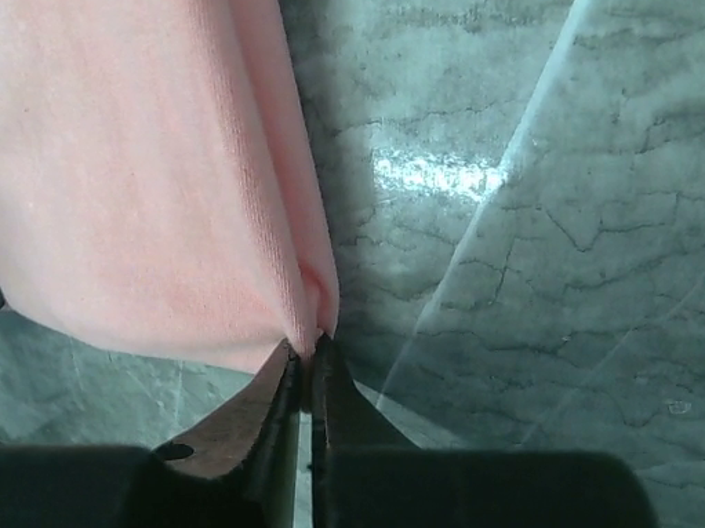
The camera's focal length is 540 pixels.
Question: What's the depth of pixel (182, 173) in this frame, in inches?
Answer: 5.2 inches.

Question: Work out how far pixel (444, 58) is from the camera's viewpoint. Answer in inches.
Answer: 3.9 inches.

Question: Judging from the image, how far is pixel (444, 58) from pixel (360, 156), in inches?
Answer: 1.1 inches.

